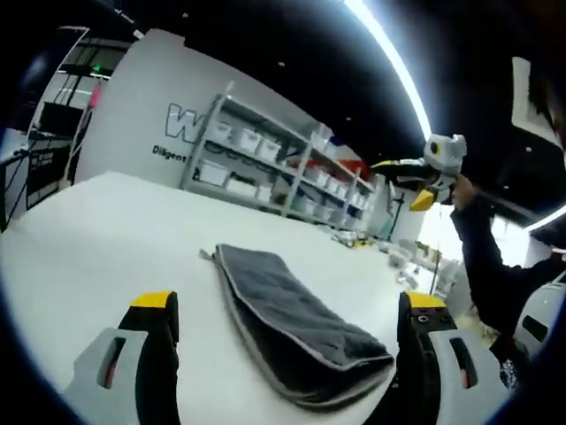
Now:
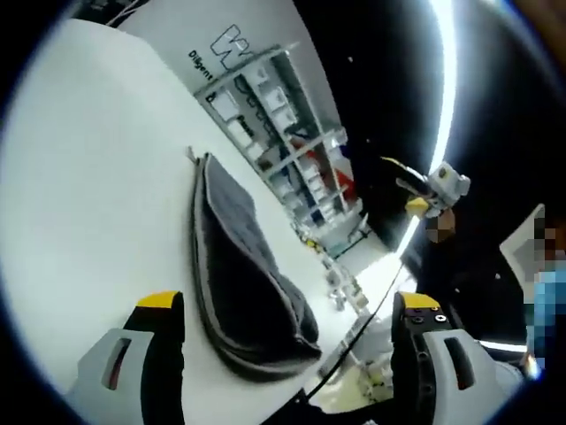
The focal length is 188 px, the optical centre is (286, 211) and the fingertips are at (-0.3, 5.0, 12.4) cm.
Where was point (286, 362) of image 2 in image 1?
[360, 382]
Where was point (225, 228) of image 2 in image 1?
[259, 314]
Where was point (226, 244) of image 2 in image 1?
[264, 327]
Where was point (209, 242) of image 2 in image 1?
[251, 330]
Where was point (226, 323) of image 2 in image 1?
[289, 383]
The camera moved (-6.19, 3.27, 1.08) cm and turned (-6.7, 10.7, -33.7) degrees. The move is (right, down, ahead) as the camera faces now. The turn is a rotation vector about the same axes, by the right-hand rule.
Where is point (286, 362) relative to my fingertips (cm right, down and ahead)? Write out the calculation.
In image 1: (360, 382)
Lens distortion: too large to triangulate
Depth ≈ 15.3 cm
Right of the camera ≈ 0.1 cm
Down from the camera ≈ 16.1 cm
Offset = (right, down, depth) − fingertips = (0.1, 16.1, 15.3) − (-0.3, 5.0, 12.4) = (0.4, 11.1, 2.9) cm
Is that point where the fingertips would close? no
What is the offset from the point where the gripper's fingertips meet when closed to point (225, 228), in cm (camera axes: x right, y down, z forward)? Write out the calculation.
In image 1: (259, 314)
Lens distortion: too large to triangulate
Depth ≈ 19.2 cm
Right of the camera ≈ -6.4 cm
Down from the camera ≈ 1.8 cm
Offset = (right, down, depth) − fingertips = (-6.4, 1.8, 19.2) − (-0.3, 5.0, 12.4) = (-6.1, -3.2, 6.8) cm
Is that point where the fingertips would close? no
